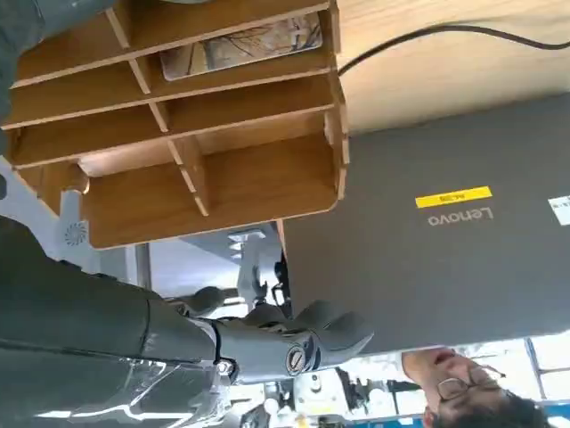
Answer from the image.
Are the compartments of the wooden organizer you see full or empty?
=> Mostly empty
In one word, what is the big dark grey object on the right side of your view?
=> Laptop
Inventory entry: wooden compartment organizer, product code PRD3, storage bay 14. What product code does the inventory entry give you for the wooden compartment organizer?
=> The product code is PRD3.
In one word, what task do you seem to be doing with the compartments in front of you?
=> Sorting
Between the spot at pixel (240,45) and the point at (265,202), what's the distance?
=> 0.118 m.
